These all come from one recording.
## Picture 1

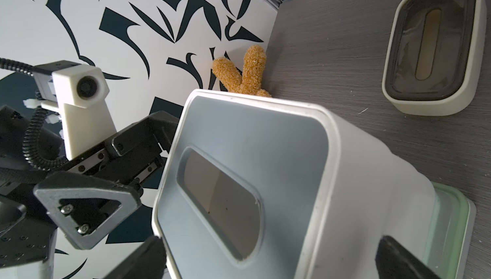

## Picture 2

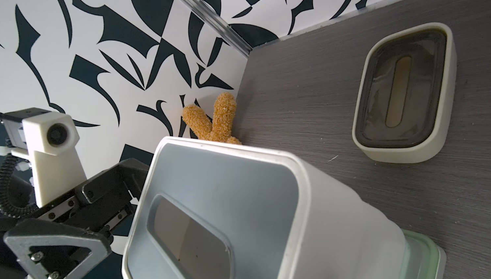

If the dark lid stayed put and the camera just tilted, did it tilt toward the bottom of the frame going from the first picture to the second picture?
no
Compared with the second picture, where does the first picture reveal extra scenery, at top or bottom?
bottom
